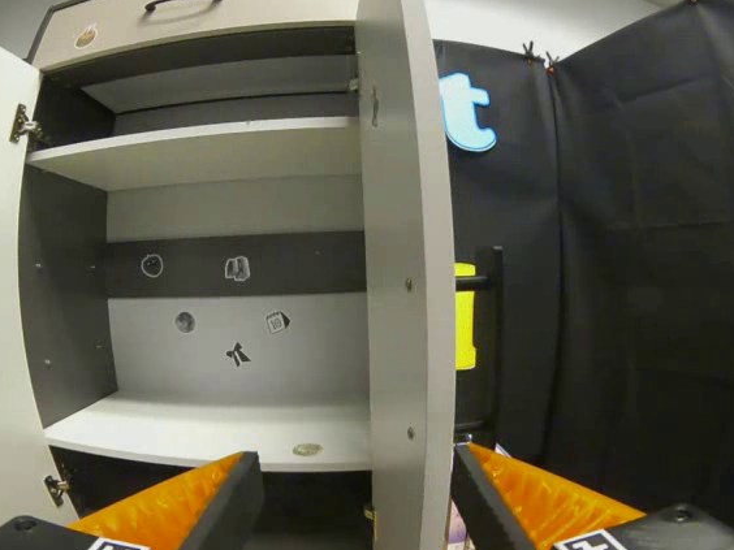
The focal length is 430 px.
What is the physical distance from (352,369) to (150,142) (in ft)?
1.786

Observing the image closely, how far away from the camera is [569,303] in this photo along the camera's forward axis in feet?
3.622

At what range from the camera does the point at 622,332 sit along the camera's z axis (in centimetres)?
92.0

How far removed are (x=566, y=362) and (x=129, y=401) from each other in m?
1.110

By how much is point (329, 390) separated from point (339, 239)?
0.314 meters

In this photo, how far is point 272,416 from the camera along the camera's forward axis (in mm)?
616

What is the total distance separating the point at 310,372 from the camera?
28.88 inches

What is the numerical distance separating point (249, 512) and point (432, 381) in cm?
10.9

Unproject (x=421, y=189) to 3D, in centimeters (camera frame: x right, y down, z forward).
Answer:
(2.6, -4.7, 19.4)

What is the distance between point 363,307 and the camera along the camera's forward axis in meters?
0.744

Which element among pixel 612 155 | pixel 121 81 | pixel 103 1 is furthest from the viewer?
pixel 612 155

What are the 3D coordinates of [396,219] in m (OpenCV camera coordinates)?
(0.018, -0.038, 0.248)

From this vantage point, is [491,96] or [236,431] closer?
[236,431]

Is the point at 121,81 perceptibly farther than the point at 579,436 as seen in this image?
No

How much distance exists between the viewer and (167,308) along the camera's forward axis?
27.59 inches

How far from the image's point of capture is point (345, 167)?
669 mm

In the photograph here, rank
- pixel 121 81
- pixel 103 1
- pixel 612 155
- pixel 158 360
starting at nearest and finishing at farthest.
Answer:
1. pixel 103 1
2. pixel 121 81
3. pixel 158 360
4. pixel 612 155

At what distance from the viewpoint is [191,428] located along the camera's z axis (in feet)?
1.767

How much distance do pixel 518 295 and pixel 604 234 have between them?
1.008 feet

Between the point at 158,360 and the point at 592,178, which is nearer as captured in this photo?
the point at 158,360

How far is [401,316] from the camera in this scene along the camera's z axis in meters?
0.244

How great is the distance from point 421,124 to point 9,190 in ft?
1.691

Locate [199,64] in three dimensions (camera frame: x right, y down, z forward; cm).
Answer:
(-24.7, -35.8, 51.4)
